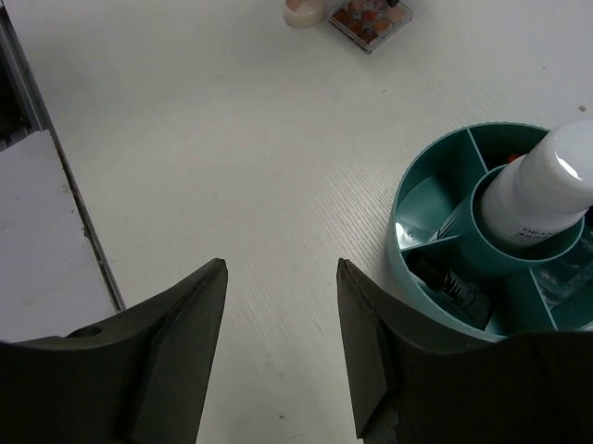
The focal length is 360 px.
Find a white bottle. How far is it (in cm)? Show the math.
Position in the image: (540, 194)
Edges: (523, 155), (575, 221)
Span in the image = sqrt((575 - 523)^2 + (221 - 155)^2) = 84 px
Actual span: about 4.2 cm
Distance = focal length * actual span / span in the image = 360 * 4.2 / 84 = 18.0 cm
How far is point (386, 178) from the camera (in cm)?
35.4
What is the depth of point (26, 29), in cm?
49.2
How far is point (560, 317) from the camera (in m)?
0.24
